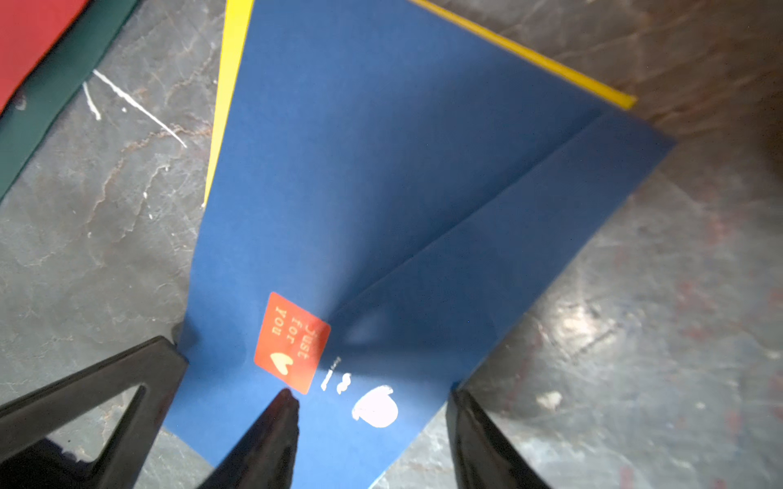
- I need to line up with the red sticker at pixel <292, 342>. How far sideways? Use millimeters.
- Probably 36 mm left.
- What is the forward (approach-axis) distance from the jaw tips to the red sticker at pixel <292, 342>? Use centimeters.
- Approx. 2.2 cm.
